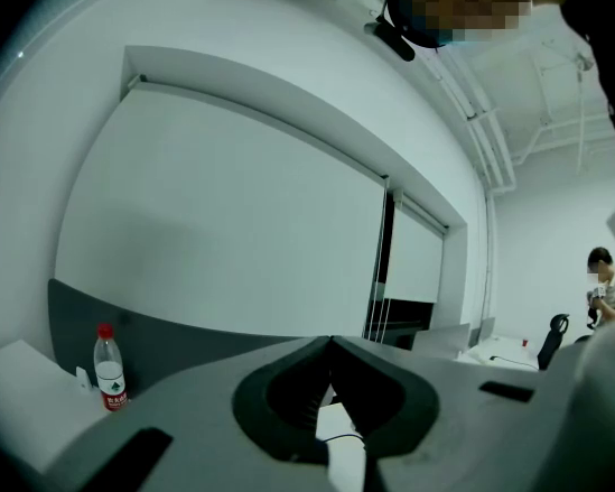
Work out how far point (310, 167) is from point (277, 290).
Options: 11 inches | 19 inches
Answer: 19 inches
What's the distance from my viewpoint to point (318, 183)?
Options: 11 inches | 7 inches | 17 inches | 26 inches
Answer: 26 inches
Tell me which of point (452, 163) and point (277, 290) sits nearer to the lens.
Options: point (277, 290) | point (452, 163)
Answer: point (277, 290)
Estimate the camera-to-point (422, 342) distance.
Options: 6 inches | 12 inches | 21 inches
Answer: 21 inches
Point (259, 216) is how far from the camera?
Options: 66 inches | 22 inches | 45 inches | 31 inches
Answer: 22 inches
